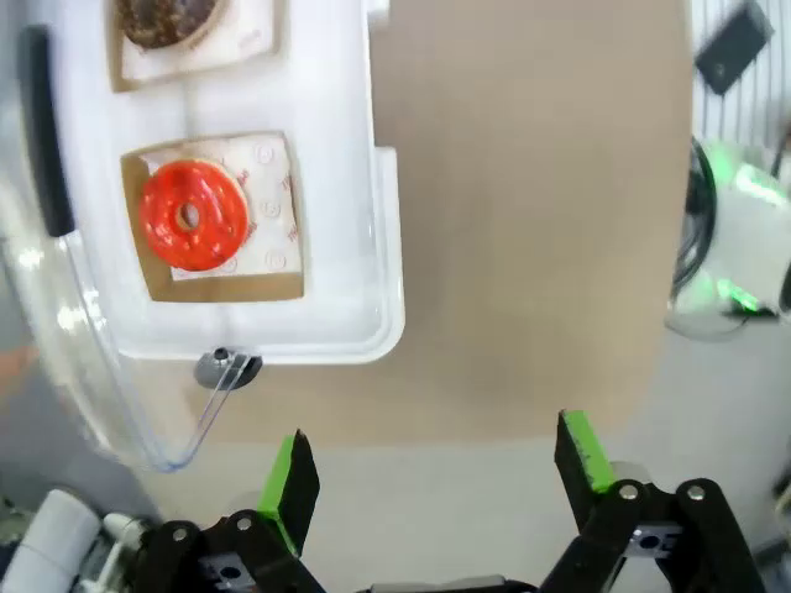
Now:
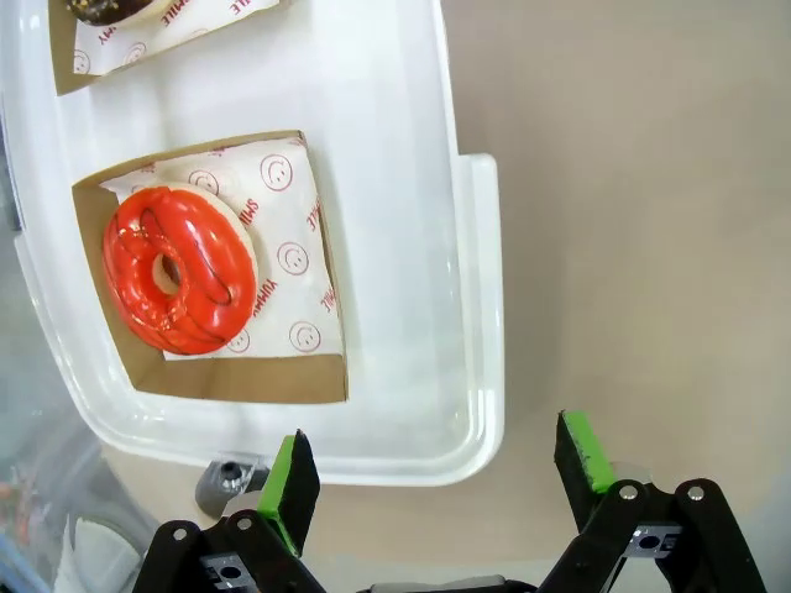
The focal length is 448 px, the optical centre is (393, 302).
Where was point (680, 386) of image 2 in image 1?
[534, 303]
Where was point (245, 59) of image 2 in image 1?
[245, 81]
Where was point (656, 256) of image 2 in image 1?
[506, 212]
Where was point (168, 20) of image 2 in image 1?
[193, 48]
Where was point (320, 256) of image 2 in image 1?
[289, 206]
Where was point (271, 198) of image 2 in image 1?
[258, 169]
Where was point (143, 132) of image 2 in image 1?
[172, 123]
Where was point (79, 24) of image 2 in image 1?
[126, 43]
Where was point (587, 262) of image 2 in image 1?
[458, 214]
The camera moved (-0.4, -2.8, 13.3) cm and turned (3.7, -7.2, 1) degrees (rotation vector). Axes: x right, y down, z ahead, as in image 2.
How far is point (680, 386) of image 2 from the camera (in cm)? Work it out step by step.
Match in image 1: (534, 303)
Lens distortion: too large to triangulate
Depth ≈ 23.4 cm
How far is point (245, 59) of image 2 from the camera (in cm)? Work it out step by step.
Match in image 1: (245, 81)
Lens distortion: too large to triangulate
Depth ≈ 18.6 cm
